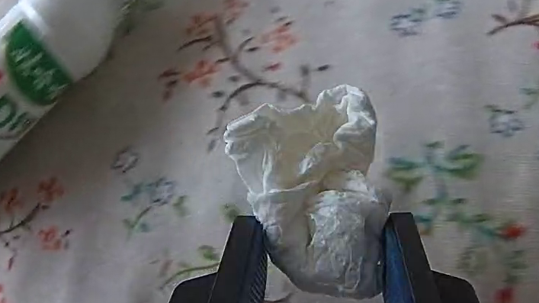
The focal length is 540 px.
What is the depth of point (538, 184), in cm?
14.1
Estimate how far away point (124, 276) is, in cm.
15.6
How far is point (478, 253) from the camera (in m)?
0.136
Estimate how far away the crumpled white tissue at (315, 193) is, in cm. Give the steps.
Actual size: about 4.6 cm
Opposite edges: (294, 108), (341, 297)
Apparent size = sqrt((341 - 294)^2 + (297 - 108)^2) = 195 px
Depth = focal length * actual size / apparent size = 540 * 4.6 / 195 = 12.7 cm
